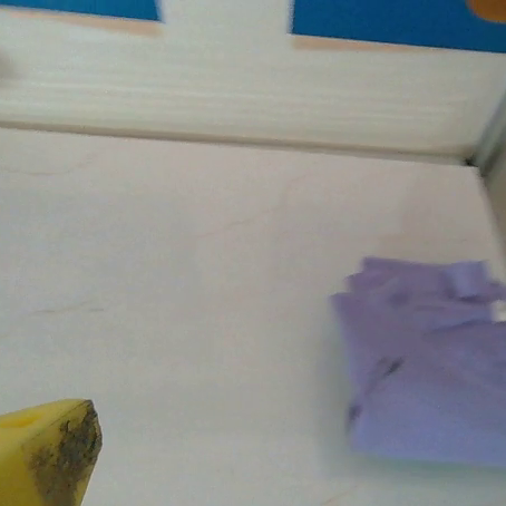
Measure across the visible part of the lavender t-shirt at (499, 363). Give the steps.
Real size ≈ 14.2 cm
Edges: (496, 466), (503, 284)
Size in the image = sqrt((503 - 496)^2 + (466 - 284)^2) = 182 px
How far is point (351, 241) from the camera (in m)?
0.461
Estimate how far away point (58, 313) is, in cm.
37.6
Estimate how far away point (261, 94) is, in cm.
49.1
